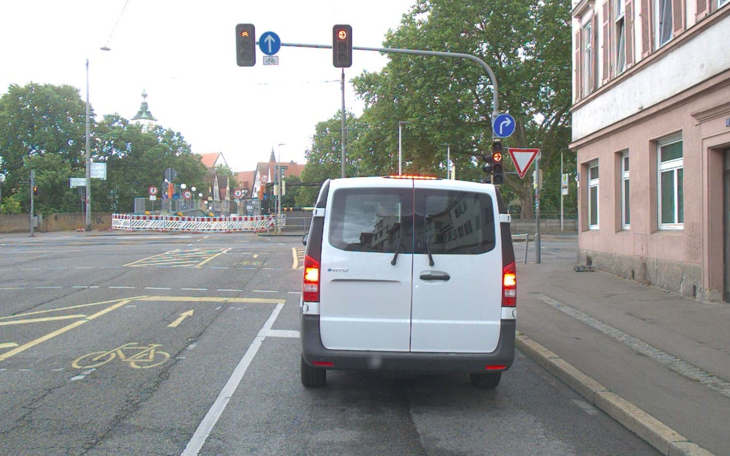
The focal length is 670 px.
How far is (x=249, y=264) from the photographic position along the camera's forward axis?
19.4 m

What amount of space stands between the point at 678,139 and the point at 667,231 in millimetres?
1802

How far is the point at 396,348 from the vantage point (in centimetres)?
546

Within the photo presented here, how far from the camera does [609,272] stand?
16559 mm

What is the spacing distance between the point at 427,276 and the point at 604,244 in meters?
13.1

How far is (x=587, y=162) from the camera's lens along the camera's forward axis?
729 inches

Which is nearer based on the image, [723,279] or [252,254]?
[723,279]

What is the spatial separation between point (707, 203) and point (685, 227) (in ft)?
4.65

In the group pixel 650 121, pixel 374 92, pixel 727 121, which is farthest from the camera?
pixel 374 92

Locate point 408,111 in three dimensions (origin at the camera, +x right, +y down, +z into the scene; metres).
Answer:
(2.78, -7.10, 42.65)

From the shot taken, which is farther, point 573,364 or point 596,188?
point 596,188

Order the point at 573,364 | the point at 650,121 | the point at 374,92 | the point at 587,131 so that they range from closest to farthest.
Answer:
the point at 573,364 < the point at 650,121 < the point at 587,131 < the point at 374,92

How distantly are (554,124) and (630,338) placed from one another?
39.8 metres

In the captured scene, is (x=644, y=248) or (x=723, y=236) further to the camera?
(x=644, y=248)

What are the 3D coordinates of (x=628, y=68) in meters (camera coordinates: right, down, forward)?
(5.94, -3.43, 14.99)

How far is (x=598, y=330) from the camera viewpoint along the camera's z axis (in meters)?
9.06

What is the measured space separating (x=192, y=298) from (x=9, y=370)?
530 centimetres

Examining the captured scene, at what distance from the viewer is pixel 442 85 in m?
44.3

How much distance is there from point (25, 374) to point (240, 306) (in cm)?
480

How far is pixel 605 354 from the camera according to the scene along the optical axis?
7474mm

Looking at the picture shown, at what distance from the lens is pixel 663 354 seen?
771cm

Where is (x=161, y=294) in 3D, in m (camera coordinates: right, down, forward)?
(-3.74, 1.17, 12.42)

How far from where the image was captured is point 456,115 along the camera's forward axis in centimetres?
4150
